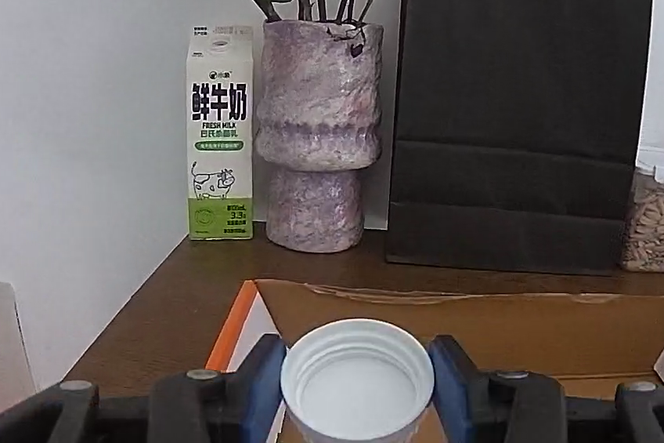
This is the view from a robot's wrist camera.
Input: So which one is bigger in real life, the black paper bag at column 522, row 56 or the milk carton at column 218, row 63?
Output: The black paper bag
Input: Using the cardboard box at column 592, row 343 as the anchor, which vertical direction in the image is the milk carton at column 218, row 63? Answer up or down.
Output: Up
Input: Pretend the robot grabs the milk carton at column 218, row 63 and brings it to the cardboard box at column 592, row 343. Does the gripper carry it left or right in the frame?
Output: Right
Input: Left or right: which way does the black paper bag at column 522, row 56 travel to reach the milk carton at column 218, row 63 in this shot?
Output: Left
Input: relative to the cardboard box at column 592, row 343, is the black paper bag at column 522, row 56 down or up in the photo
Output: Up
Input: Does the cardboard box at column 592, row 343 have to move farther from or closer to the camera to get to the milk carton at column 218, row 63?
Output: Farther
